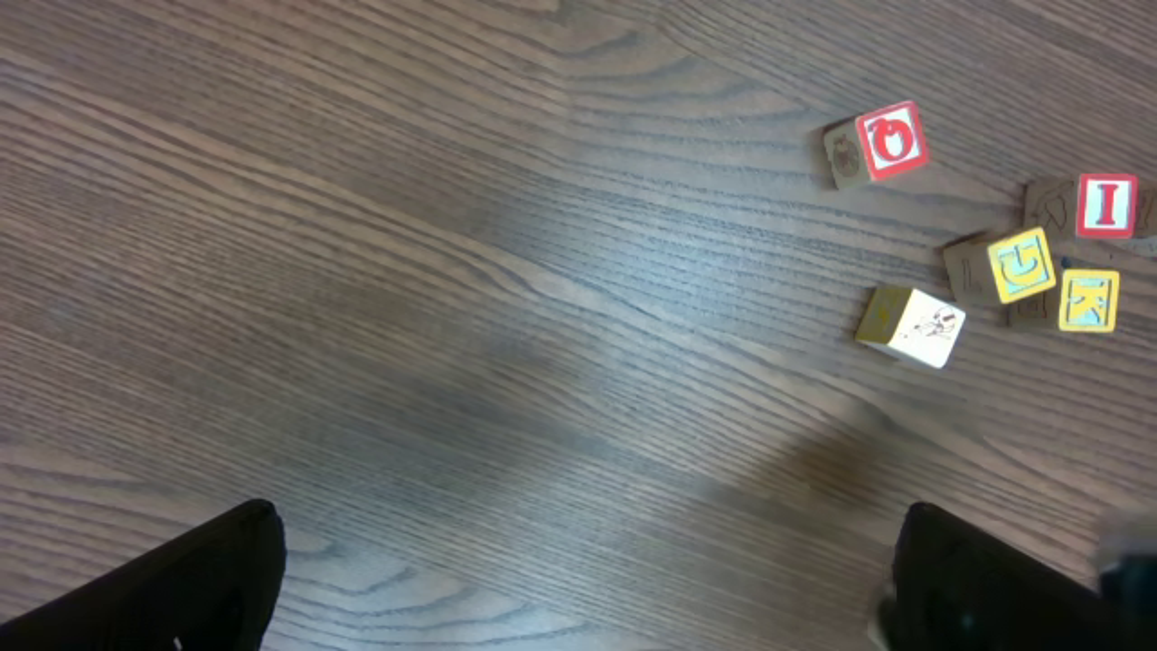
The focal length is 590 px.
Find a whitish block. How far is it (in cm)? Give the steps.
Position in the image: (913, 326)
Edges: (897, 357), (923, 292)
Size in the image = sqrt((923 - 897)^2 + (357 - 292)^2) = 70 px
Real size ≈ 3.3 cm
Depth = focal length * real size / size in the image = 590 * 3.3 / 70 = 27.8 cm
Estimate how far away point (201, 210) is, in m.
0.267
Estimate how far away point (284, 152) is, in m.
0.269
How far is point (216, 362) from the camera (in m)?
0.273
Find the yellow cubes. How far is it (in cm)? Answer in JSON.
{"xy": [1022, 266], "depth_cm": 27.6}
